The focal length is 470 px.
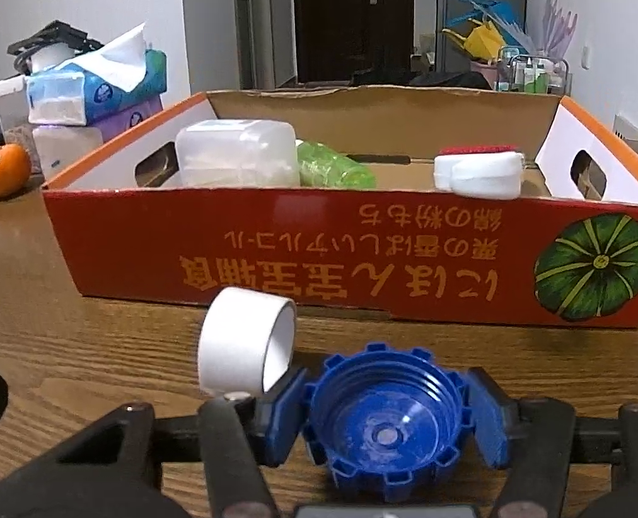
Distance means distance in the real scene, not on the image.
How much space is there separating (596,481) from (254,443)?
12.5 centimetres

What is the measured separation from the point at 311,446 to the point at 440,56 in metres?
2.991

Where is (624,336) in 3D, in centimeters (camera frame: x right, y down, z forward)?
(15.0, 3.9, 19.5)

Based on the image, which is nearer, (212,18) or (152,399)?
(152,399)

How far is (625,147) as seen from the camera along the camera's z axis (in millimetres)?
225

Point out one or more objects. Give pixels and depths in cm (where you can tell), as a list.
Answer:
- red cardboard box (361, 263): 20.8 cm
- blue ridged cap (384, 433): 13.2 cm
- clear plastic container (238, 162)
- white ring (246, 348)

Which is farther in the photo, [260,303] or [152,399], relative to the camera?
[152,399]

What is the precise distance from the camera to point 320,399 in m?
0.132

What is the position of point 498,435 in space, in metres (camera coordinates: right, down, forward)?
(0.038, 0.039, 0.092)

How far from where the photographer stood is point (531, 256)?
187 mm

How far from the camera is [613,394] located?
0.167 m

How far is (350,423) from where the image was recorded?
0.134 meters

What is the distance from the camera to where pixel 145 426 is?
0.270 feet

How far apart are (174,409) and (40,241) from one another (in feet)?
0.803

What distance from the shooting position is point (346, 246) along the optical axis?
0.670 feet

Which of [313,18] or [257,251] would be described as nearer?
[257,251]

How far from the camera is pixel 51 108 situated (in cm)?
40.8

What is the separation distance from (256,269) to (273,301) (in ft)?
0.164
